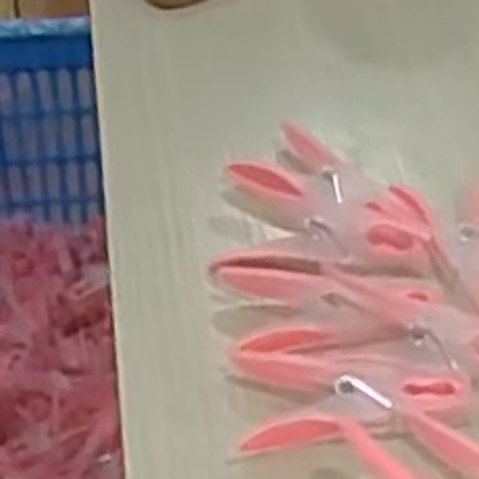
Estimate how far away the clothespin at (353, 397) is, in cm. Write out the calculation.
Edges: (253, 427), (466, 411)
Actual span: about 7.1 cm
Apparent span = sqrt((466 - 253)^2 + (427 - 411)^2) = 214 px
Focal length: about 1210 px
Depth = focal length * actual span / apparent span = 1210 * 7.1 / 214 = 40.1 cm
